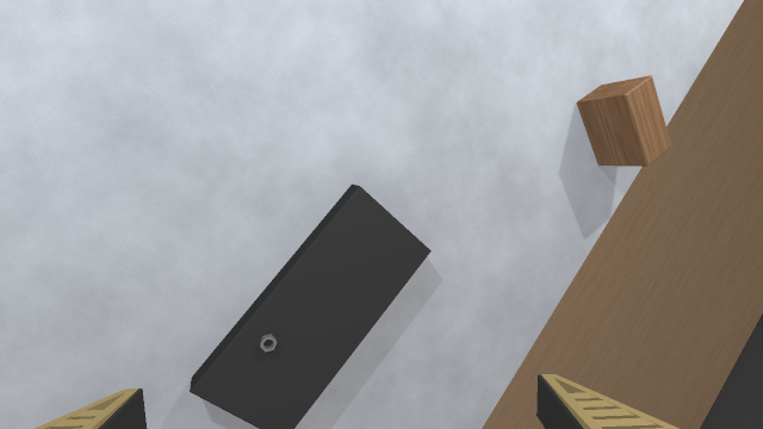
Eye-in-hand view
> How far must the end effector travel sideways and vertically to aim directly at the block located at x=625, y=123 in centimetres? Leave out the unit. Count right and up as positive.
[22.3, 9.9]
> How far do I need to slide sideways to line up with the nut in centimetres? Leave out the unit. Positive means right.
-6.3
> From the hand camera, give point x=643, y=87's vertical offset from the gripper centerline. Give it in centimetres. Leave out the unit. Use signs: + is up.
12.7
> By how much, and which way, is the box located at x=311, y=315 off to the side of the gripper in centimetres? Leave out the unit. Use signs: + is right.
-3.5
> if the hand moves 10 cm straight ahead, does it still fall short of point x=390, y=181
Yes.
> how far is point x=643, y=87 off the gripper centerline, left or right in centimetres? Leave out the unit. Use signs: + is right.
23.3
> how to center the jaws on point x=430, y=149? left or right, up or down, how much
Give it in centimetres. Leave out the unit. Positive means right and up.
[5.5, 7.6]
> In the wrist-mounted camera's frame, is an up or a down shift needed to point at point x=390, y=181?
up
